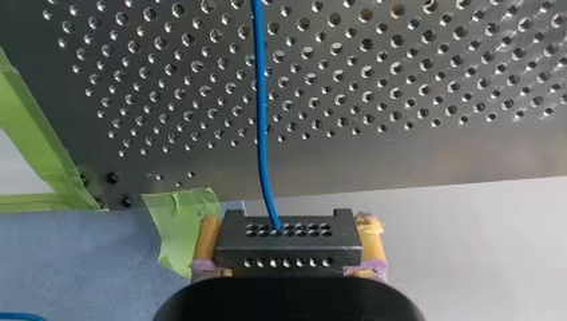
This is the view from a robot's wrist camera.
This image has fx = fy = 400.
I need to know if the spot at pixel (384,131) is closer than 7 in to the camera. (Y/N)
N
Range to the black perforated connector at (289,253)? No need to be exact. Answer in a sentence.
I'd estimate 4 in.
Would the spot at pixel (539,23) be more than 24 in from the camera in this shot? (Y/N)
N
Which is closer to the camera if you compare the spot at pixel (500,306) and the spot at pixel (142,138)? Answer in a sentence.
The spot at pixel (142,138) is closer to the camera.
